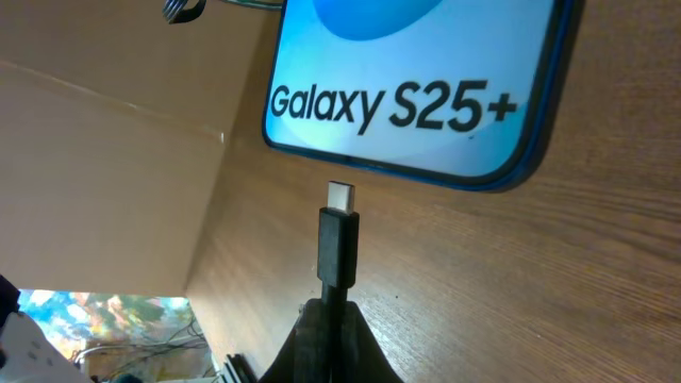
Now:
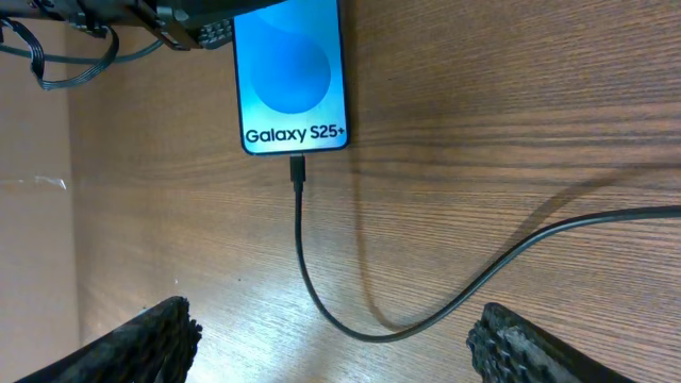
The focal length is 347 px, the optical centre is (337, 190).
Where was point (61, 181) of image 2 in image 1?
[221, 134]
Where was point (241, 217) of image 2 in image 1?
[422, 234]
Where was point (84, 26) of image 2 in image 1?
moved
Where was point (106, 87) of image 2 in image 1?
hidden
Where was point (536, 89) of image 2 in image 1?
out of view
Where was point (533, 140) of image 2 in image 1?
out of view
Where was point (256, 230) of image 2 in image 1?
[440, 255]
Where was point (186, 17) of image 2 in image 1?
moved
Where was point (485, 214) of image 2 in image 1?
out of view
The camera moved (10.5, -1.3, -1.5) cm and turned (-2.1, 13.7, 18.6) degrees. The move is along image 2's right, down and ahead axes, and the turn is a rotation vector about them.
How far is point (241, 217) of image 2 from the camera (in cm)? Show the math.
Same point in image 1: (422, 234)
Lens distortion: small
Without the rotation = (422, 234) rotated by (2.1, -13.7, -18.6) degrees = (346, 205)
Disparity in x = 346 - 241 = 105 px
Pixels from centre = 346 - 337 = 9 px
Depth = (focal length * move right - pixels from centre * move ahead) / disparity = (347 * 10.5 - 9 * (-1.5)) / 105 = (3643.5 - (-13.5)) / 105 = 3657 / 105 = 34.8 cm
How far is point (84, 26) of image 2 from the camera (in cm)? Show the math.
Same point in image 1: it moved, so can't triangulate
Estimated depth: about 21.8 cm
